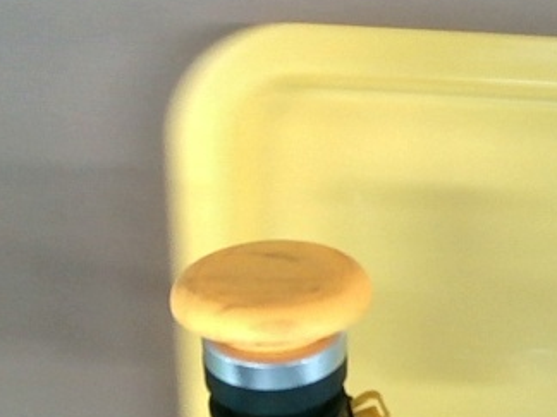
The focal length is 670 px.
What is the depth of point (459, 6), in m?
0.214
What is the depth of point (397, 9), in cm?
21.4
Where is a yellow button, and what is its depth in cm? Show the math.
Pixel: (267, 299)
Opposite edges: (171, 300), (368, 300)
Apparent size = 368 − 171 = 197 px
True size ≈ 3.7 cm
Depth = focal length × true size / apparent size = 670 × 3.7 / 197 = 12.6 cm
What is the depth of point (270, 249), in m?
0.140
